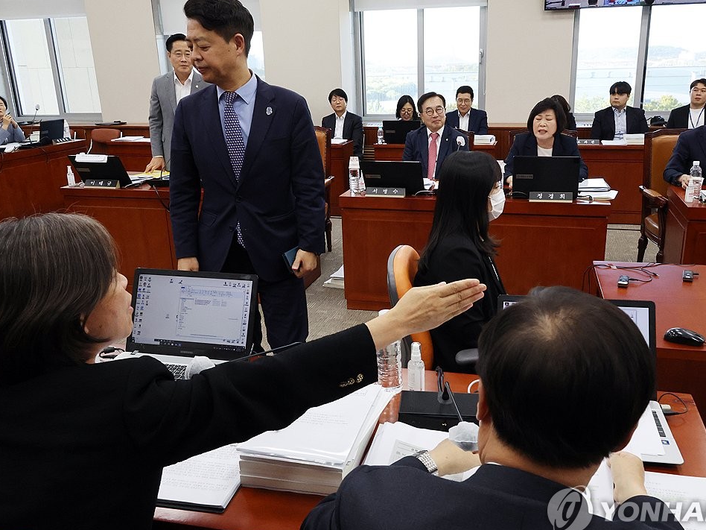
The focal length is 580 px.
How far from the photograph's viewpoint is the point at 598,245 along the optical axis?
11.5 ft

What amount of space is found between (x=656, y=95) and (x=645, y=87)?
18cm

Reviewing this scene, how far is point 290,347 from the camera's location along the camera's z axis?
1.11m

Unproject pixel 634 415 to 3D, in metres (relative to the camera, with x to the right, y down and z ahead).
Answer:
(0.36, 0.19, 0.73)

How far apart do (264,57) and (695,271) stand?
6.61 meters

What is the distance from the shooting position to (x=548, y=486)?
0.73m

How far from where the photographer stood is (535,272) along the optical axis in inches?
145

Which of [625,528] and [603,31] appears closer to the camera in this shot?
[625,528]

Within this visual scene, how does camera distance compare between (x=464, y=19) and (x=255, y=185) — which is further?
(x=464, y=19)

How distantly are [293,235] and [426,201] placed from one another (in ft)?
4.96

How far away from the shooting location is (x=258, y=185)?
2.34m

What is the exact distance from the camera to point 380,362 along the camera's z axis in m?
1.55

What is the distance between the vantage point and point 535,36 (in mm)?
7210

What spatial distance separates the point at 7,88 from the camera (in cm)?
947

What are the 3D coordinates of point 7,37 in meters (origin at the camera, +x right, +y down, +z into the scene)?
(-5.30, -3.48, 9.24)

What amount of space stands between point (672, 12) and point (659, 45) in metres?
0.40

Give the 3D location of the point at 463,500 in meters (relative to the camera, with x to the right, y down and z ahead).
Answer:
(0.14, 0.29, 0.71)

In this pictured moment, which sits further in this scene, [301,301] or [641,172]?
[641,172]

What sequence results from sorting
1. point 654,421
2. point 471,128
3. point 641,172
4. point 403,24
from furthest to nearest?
point 403,24 → point 471,128 → point 641,172 → point 654,421

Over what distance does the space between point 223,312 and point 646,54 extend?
24.4 feet

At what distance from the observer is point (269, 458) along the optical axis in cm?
120

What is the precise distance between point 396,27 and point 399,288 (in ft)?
23.0

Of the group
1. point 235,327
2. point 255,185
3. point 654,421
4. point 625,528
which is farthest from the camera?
point 255,185
